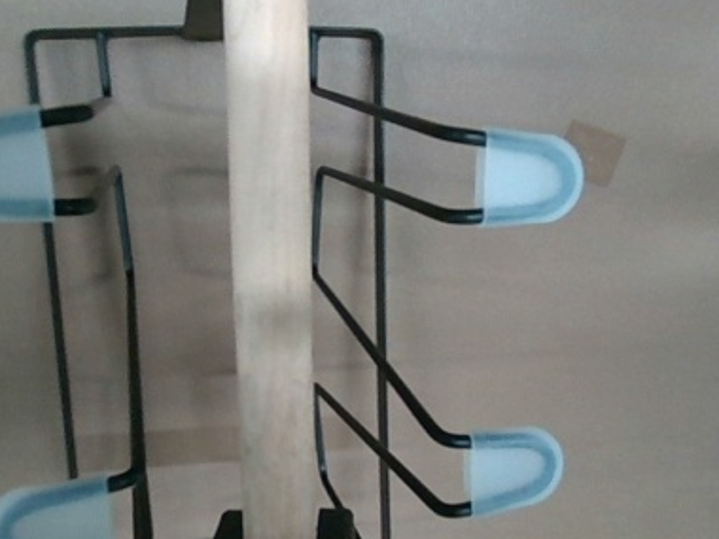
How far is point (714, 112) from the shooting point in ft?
1.12

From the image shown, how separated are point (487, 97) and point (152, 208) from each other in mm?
148

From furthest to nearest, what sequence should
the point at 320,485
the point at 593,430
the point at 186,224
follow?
1. the point at 593,430
2. the point at 320,485
3. the point at 186,224

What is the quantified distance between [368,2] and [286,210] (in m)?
0.20

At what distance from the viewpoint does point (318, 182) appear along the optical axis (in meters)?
0.30

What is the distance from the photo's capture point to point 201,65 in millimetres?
284

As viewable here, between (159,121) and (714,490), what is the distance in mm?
353

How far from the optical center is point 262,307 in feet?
0.40

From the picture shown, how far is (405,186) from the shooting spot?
12.46 inches

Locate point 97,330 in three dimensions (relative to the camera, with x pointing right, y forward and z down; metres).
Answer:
(-0.111, 0.307, 0.026)

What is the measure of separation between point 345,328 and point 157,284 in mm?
84

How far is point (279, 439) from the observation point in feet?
0.41

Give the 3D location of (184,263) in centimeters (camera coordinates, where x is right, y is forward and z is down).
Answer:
(-7.4, 30.6, -0.2)

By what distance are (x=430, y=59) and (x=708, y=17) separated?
128mm

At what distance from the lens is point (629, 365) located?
0.37 m

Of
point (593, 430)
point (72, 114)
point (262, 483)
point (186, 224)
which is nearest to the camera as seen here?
point (262, 483)

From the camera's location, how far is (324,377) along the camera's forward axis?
33.4 centimetres

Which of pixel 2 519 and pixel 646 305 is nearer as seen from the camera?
pixel 2 519

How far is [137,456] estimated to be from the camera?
31.4 centimetres

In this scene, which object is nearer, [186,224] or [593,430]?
[186,224]

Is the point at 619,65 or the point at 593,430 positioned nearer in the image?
the point at 619,65

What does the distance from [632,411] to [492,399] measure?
3.14 inches

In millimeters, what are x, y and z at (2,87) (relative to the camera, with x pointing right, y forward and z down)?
(-135, 271, -68)
